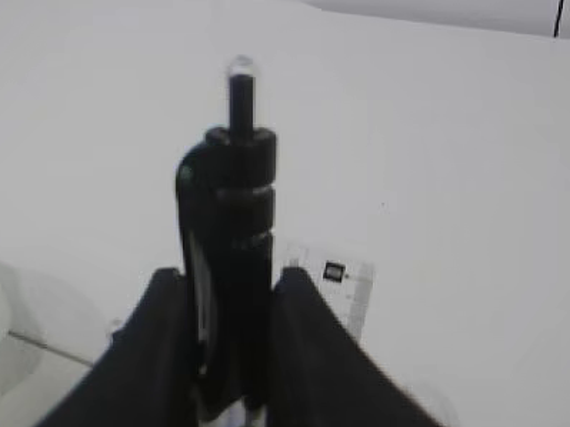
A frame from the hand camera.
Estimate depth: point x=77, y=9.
826 mm
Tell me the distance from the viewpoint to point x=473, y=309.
375 mm
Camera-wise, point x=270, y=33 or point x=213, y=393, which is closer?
point x=213, y=393
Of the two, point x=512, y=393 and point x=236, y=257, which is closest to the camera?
point x=236, y=257
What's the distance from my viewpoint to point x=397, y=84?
622 mm
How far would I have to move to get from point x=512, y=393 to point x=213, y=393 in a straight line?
243 mm
